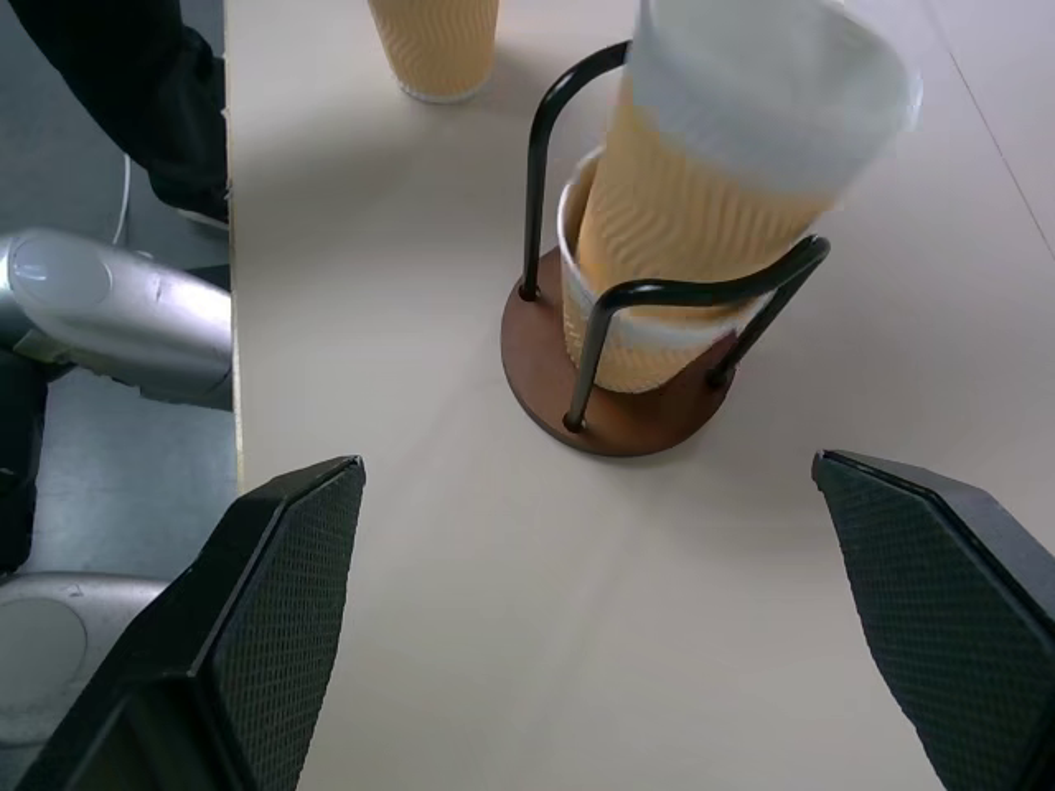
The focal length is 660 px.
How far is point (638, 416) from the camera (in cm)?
28.3
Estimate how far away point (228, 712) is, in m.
0.059
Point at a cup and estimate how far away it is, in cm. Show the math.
Pixel: (437, 42)
Edge pixels: (386, 51), (493, 51)
Size in the image = 493 - 386 = 107 px
Actual size ~ 5.3 cm
Depth = focal length * actual size / size in the image = 660 * 5.3 / 107 = 32.7 cm
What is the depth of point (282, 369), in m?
0.292
